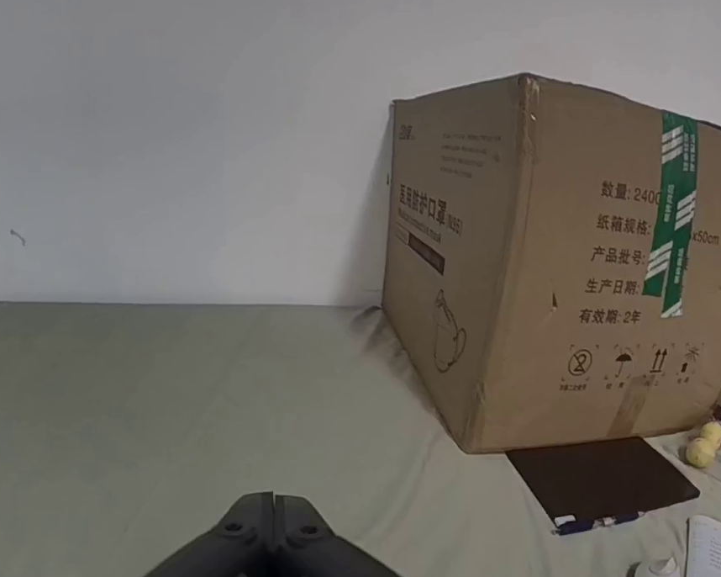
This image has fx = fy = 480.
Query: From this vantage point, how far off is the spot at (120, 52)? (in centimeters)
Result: 90.5 centimeters
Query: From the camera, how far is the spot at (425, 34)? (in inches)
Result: 40.7 inches
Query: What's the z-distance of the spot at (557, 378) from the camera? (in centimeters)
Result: 62.5 centimeters
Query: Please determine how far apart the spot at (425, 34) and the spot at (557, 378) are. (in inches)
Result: 32.6 inches
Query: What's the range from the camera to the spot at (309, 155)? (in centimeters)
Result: 107.2 centimeters
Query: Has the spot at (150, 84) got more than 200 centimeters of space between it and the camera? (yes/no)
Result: No
